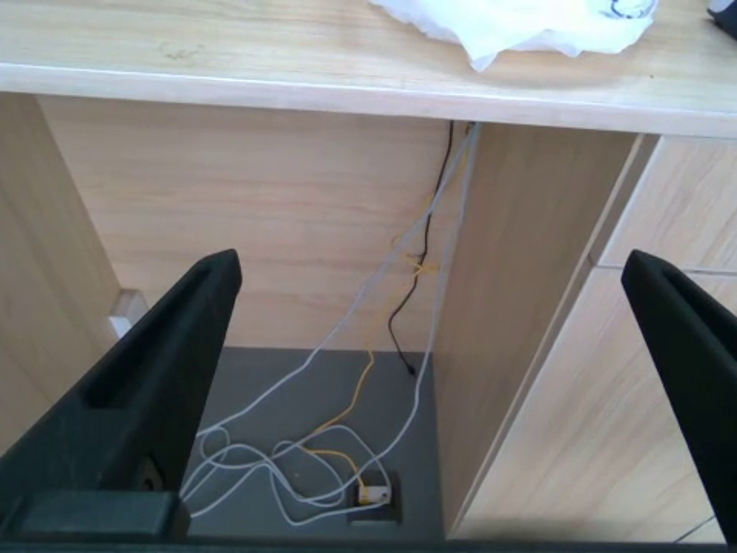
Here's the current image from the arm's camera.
Euclidean distance the surface at x=610, y=215 to the surface at x=287, y=456 = 94.9 cm
viewer distance to the surface at x=601, y=513 = 82.8 cm
estimated 3D distance, the surface at x=656, y=303 to the surface at x=309, y=177 = 89.0 cm
